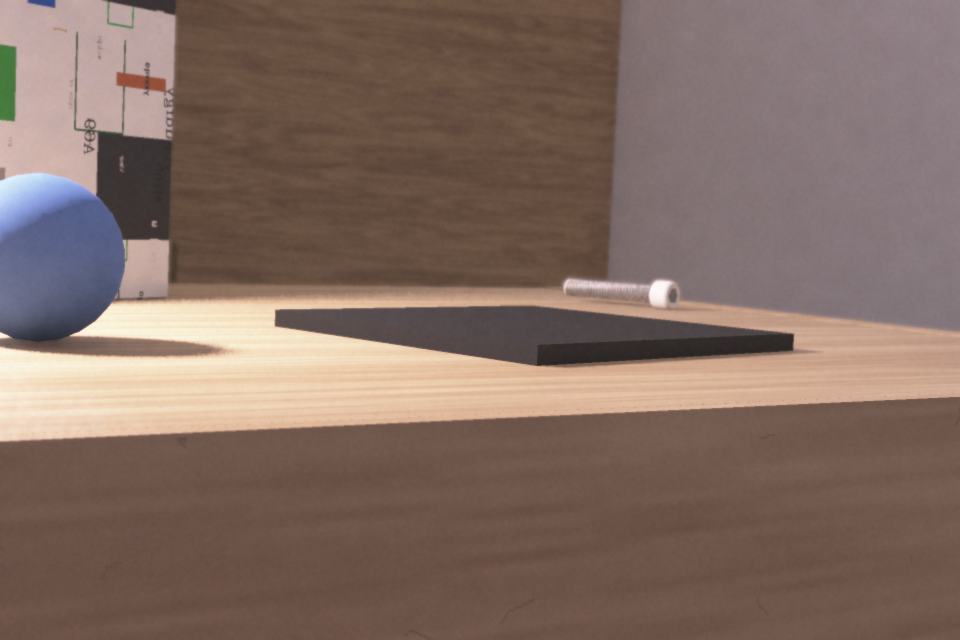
Tell me how far into the scene the ball at (55, 257) sits, measured from the camera. Use m. Return JSON.
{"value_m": 0.250}
distance from camera to the bolt at (652, 294) (m)? Return JSON.
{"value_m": 0.449}
Based on this photo, what's the distance between the tile at (534, 333) and the bolt at (652, 294) (m)? Return JSON.
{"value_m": 0.169}
How far is it from point (187, 4) over to the ball at (55, 257) (m)? Return JSON.
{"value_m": 3.453}
What's the distance to the tile at (534, 333) from the camera position (m)? Return JSON.
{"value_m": 0.286}
In this picture, how far from the camera is point (577, 365) (m)? Return JSON.
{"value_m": 0.266}
Which is closer: point (134, 182), point (187, 4)? Return JSON.
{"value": "point (134, 182)"}
